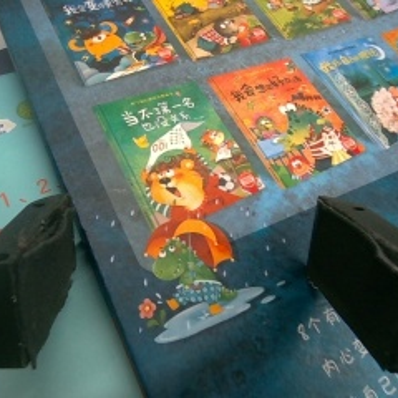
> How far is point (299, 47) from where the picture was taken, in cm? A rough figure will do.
Maybe 13 cm.
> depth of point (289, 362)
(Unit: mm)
Depth: 79 mm.
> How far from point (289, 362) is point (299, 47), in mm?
Around 105 mm, point to point.
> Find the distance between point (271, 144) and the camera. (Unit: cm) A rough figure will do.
11 cm from the camera.
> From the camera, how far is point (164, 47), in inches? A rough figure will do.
Point (164, 47) sits about 5 in away.
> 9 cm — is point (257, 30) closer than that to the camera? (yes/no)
no
